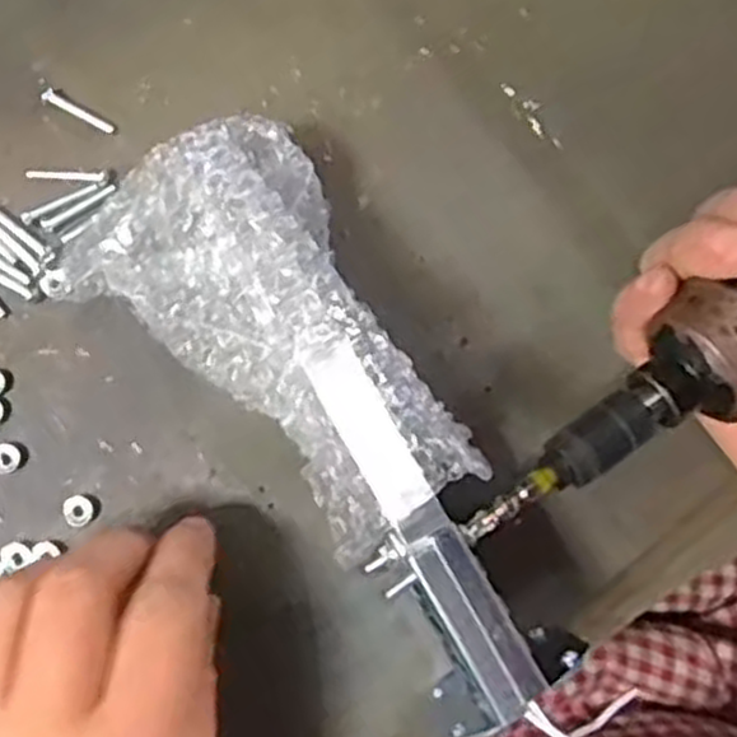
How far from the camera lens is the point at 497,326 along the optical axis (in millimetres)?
310

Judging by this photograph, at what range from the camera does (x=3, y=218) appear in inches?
11.55

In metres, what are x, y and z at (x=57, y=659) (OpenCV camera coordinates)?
(-0.075, 0.069, 0.219)

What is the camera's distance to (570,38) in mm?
333

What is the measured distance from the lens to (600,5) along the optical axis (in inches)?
13.36

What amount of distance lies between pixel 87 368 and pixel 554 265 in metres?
0.16

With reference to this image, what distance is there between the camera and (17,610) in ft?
0.75

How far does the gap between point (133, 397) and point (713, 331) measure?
17.2cm

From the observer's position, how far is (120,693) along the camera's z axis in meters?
0.22

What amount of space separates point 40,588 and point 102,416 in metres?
0.07

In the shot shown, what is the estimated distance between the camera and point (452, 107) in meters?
0.32

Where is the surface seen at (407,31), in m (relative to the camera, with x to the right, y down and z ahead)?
(0.013, -0.121, 0.323)

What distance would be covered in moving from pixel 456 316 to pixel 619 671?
0.615 feet

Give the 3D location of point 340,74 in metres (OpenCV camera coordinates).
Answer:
(-0.010, -0.104, 0.318)

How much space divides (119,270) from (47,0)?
12.0 cm

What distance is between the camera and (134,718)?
217mm

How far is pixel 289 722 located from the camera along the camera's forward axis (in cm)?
29.1
